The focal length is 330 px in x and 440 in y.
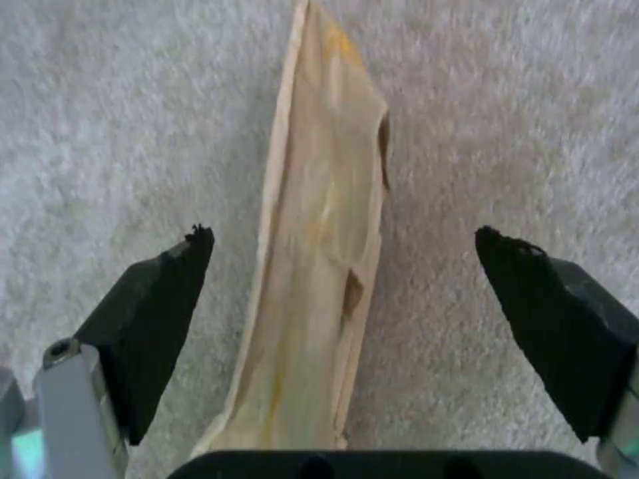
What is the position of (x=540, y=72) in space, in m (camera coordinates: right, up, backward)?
(0.123, 0.070, -0.180)

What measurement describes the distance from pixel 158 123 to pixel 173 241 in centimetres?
5.1

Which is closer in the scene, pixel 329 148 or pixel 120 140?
pixel 329 148

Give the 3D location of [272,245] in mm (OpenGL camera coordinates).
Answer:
(-19, -2, -131)

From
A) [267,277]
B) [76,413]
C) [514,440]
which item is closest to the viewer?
[76,413]

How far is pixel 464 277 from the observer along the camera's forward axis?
0.17 m

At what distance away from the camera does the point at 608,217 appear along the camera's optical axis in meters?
0.17

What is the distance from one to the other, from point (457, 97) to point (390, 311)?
0.10 metres

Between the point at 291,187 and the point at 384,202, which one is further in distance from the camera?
the point at 384,202

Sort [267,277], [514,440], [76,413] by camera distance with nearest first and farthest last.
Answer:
[76,413] → [267,277] → [514,440]

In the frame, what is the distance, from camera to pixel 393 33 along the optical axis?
18.2 centimetres

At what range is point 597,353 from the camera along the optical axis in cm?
7.4

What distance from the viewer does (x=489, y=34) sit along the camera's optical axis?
18.1 centimetres

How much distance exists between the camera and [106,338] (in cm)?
7.2

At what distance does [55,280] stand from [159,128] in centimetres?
8.5

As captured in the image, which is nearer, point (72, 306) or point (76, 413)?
point (76, 413)

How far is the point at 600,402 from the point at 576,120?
151 mm

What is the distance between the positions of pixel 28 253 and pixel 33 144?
4.6 cm

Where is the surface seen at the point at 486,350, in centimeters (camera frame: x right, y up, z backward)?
(8.9, -4.4, -17.2)

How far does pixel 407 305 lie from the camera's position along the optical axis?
17.4 centimetres

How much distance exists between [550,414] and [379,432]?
9.0 centimetres

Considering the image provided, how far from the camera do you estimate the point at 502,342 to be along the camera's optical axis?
0.563ft

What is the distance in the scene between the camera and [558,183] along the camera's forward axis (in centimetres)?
17.6
